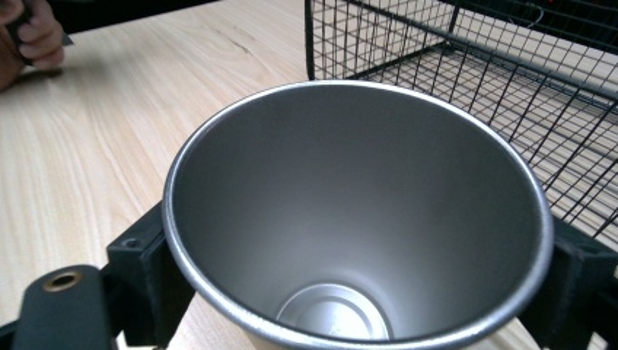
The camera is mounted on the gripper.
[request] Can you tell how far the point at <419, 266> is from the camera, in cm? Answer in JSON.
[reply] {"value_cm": 10.7}
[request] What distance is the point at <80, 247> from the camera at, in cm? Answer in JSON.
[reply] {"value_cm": 19.6}
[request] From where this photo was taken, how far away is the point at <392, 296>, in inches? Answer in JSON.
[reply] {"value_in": 4.8}
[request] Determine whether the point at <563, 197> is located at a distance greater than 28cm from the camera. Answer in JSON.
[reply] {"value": false}
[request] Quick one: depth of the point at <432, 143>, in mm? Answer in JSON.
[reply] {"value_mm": 94}
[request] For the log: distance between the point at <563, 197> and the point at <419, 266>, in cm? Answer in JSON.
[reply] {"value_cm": 17.4}
